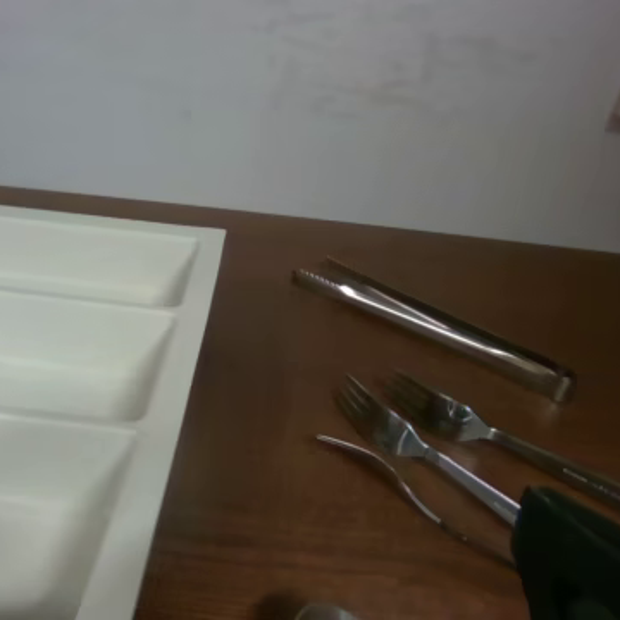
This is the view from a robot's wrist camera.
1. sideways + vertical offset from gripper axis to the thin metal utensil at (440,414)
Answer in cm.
You'd move 12.2 cm to the right and 13.3 cm down.
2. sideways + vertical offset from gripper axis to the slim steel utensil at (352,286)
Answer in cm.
The sideways and vertical offset from the gripper's axis to the slim steel utensil at (352,286) is 9.2 cm to the right and 11.0 cm down.
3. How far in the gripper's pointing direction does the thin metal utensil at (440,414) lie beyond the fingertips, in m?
0.217 m from the fingertips.
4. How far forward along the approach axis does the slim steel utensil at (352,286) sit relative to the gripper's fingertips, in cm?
Approximately 37.0 cm.
